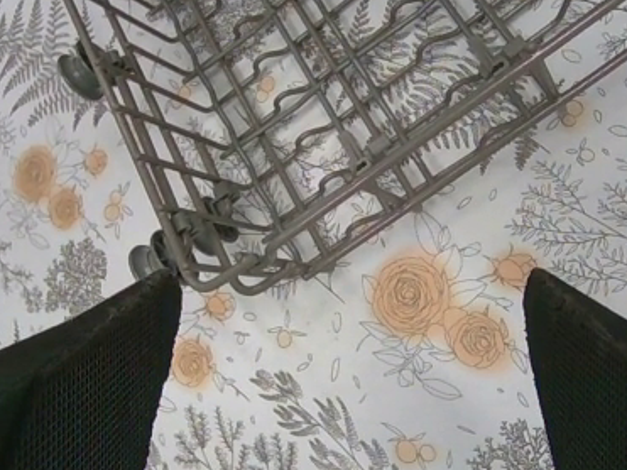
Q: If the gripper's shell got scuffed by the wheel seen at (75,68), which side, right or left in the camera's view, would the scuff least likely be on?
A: right
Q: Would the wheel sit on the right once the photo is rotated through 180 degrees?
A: yes
